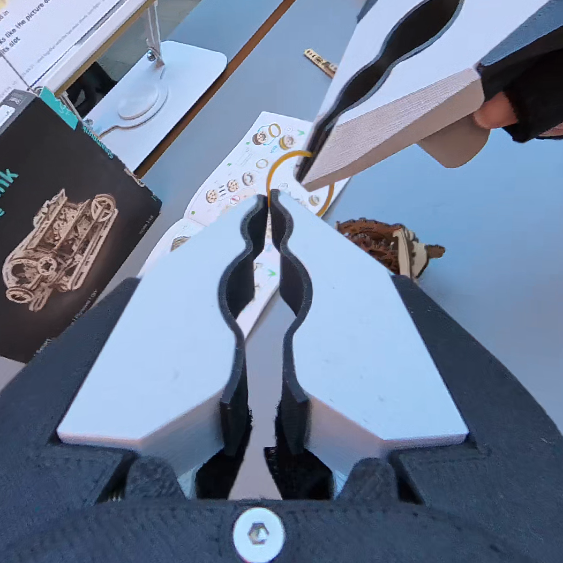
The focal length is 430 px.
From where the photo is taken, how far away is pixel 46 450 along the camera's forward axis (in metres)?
0.066

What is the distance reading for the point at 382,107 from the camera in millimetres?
133

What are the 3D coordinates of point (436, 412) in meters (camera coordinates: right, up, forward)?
(0.024, -0.020, 0.071)

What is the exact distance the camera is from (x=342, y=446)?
72 mm

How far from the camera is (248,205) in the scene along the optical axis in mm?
122

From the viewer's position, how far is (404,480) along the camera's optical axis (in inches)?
2.52

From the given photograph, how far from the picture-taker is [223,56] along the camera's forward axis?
52.7 cm

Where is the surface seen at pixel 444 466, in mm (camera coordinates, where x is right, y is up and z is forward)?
(23, -25, 65)

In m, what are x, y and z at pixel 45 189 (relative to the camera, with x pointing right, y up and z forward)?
(-0.194, 0.078, 0.342)

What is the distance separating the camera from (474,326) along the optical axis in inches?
11.84

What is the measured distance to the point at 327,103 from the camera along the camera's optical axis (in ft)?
0.481

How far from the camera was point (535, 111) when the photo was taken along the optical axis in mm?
138
